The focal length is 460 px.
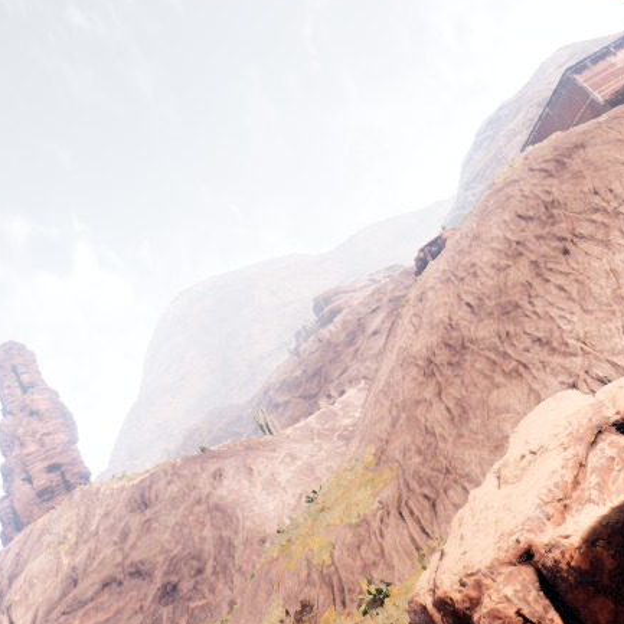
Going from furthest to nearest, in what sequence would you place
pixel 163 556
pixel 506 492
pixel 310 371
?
pixel 310 371, pixel 163 556, pixel 506 492

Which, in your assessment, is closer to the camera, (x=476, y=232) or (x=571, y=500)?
(x=571, y=500)

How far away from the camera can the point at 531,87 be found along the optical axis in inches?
2807

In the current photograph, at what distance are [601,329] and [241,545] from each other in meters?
21.9

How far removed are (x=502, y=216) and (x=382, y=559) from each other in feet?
35.9

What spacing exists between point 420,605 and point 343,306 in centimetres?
6144

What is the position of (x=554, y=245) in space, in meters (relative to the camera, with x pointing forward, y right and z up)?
(12.80, 6.69, 1.84)

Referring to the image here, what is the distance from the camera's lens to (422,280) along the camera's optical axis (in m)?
19.7

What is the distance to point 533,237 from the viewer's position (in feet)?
44.6

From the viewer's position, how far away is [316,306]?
70877 mm

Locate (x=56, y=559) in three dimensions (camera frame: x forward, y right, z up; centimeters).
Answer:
(3066, -1692, -1642)

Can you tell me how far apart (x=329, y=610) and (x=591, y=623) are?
878cm

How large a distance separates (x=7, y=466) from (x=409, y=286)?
55660 mm

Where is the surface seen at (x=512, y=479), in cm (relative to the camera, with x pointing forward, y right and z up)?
(485, 208, -174)

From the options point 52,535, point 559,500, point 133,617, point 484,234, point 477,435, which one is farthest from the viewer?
point 52,535

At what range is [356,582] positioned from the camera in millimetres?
11008

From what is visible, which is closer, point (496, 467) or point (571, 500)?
point (571, 500)

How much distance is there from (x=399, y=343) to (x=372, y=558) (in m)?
9.26

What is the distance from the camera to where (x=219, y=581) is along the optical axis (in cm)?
2368

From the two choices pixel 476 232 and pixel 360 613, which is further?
pixel 476 232

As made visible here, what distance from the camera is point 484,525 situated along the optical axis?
4458 mm

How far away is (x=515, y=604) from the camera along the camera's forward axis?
11.8 ft

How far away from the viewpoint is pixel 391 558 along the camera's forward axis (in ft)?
36.5
